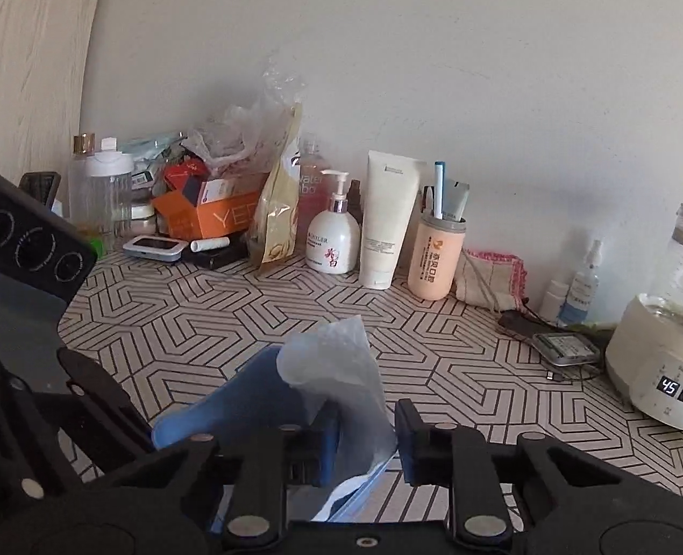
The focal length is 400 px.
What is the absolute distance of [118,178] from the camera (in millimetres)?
532

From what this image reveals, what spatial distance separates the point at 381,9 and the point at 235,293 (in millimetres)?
501

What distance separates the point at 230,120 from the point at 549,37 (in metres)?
0.494

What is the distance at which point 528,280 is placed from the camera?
0.562 m

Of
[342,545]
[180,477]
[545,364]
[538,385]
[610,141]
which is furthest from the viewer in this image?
[610,141]

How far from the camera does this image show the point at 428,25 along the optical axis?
0.526m

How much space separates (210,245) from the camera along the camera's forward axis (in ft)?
1.827

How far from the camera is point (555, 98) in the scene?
474 mm

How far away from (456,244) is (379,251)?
0.101 metres

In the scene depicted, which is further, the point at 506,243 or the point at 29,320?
the point at 506,243

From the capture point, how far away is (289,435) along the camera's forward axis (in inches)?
3.89

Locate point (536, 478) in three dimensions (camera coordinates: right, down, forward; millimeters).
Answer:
(40, 41, 69)

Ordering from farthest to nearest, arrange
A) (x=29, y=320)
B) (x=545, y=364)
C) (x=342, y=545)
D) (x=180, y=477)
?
(x=545, y=364), (x=29, y=320), (x=180, y=477), (x=342, y=545)

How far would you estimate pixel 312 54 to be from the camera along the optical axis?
625 millimetres

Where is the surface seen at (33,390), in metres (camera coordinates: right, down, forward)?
(-0.124, 0.040, 0.121)

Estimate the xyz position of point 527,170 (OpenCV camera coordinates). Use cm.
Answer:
(26.4, -16.1, 52.2)

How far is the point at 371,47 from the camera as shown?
0.576 metres

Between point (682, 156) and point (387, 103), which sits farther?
point (387, 103)

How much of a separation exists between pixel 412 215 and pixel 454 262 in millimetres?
89

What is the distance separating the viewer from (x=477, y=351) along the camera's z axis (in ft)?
1.403

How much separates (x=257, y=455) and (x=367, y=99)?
0.621 metres

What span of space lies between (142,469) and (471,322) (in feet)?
1.551

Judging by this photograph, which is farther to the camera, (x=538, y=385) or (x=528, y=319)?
(x=528, y=319)
